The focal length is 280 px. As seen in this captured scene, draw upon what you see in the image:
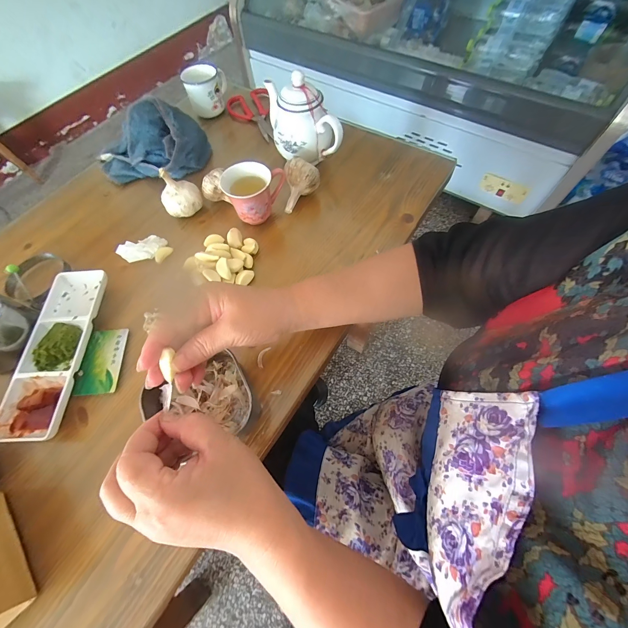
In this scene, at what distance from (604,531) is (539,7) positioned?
1.578m

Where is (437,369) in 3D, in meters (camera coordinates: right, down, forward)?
(0.472, 0.211, 1.073)

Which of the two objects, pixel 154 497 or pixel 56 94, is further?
pixel 56 94

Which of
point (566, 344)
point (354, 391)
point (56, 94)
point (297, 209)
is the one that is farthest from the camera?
point (56, 94)

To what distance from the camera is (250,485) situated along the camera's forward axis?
0.208m

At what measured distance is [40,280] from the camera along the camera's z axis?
429mm

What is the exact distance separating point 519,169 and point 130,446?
56.03 inches

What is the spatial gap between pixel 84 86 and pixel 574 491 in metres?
2.736

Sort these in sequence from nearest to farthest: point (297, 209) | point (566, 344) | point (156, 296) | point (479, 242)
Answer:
point (566, 344) < point (479, 242) < point (156, 296) < point (297, 209)

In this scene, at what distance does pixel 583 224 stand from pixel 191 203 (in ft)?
1.551

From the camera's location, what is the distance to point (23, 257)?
468 millimetres

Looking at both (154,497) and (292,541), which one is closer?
(154,497)

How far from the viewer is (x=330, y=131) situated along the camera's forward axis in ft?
1.426

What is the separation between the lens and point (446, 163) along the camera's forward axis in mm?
498

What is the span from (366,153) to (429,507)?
541mm

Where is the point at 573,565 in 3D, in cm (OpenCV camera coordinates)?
(15.1, 14.7, 16.4)

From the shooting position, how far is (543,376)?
0.205 metres

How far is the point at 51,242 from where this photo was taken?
0.479 meters

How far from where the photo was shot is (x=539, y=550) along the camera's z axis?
0.576 feet

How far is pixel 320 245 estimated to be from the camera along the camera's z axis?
0.435 meters

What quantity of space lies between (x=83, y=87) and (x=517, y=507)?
271.8 centimetres

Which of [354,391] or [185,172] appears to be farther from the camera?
[354,391]

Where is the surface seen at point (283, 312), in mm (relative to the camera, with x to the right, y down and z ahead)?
(-30, -1, 277)
